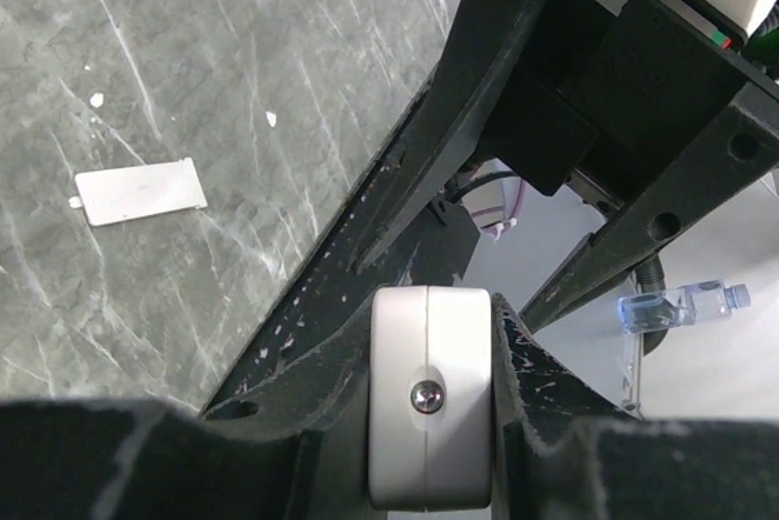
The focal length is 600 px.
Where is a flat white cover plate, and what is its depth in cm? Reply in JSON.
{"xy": [139, 189], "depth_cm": 27.8}
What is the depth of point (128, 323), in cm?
26.1
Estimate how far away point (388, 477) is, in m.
0.088
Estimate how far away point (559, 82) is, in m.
0.197
